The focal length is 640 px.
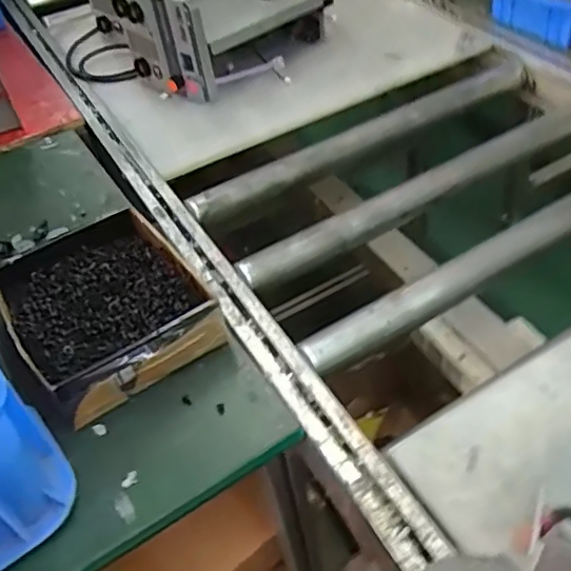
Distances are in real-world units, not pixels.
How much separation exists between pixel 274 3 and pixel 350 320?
61.9 centimetres

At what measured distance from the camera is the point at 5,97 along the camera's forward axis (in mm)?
911

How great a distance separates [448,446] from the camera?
21.71 inches

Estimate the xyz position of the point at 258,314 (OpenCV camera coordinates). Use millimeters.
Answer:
(-27, 31, 688)

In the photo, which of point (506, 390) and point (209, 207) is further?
point (209, 207)

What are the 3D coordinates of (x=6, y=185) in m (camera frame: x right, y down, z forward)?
(-0.369, -0.133, 0.876)

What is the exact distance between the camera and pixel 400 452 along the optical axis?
1.820 feet

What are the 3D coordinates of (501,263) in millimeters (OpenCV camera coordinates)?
(251, -25, 726)

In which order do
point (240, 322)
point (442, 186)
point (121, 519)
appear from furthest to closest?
point (442, 186), point (240, 322), point (121, 519)

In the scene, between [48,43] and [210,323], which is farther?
[48,43]

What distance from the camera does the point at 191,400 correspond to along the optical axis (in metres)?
0.605

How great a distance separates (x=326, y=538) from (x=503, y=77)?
75.4cm

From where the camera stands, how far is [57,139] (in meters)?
0.956

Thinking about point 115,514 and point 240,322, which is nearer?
point 115,514

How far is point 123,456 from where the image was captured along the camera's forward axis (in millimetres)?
576

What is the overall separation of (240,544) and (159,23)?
73.5 cm

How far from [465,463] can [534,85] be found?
0.720 metres

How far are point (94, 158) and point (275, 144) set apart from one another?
0.835ft

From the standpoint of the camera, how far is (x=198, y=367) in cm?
62.9

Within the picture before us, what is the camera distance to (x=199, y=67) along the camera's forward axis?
97.2cm

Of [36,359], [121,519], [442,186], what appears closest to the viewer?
[121,519]

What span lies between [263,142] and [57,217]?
30.6 cm

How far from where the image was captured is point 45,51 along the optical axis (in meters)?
1.222
